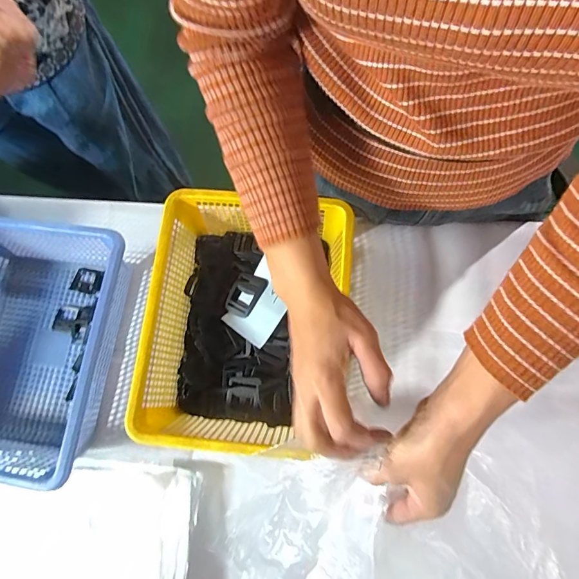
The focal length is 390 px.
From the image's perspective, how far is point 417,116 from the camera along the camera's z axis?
0.911 feet

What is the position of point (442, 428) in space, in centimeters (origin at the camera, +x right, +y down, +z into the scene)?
(10.6, 9.7, 27.5)

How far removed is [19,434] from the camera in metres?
0.463

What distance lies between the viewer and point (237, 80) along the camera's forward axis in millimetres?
282

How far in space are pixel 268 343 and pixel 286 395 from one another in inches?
2.39

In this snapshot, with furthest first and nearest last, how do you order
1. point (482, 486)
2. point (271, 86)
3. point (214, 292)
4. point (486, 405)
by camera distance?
point (214, 292) > point (482, 486) > point (271, 86) > point (486, 405)

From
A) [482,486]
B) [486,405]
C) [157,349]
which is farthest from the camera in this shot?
[157,349]

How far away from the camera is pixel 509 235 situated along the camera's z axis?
19.53 inches

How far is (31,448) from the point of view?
457 mm

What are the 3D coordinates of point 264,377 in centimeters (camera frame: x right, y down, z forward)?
(-2.8, 9.8, 44.2)

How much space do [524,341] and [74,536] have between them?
48.4 centimetres

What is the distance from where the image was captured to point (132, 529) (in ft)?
1.397

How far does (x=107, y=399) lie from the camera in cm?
47.0

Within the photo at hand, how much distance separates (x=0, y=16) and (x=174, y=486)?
481mm

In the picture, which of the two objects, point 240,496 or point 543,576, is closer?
point 543,576

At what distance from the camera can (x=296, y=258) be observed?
300mm

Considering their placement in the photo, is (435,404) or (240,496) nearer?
(435,404)

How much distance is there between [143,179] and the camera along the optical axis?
0.966m

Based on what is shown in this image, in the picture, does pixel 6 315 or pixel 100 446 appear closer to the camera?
pixel 100 446

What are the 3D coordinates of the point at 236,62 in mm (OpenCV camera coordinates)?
(-38, -160, 279)

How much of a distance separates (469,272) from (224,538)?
1.381 feet

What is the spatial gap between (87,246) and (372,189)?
1.082 feet

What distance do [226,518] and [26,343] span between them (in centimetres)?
32.7
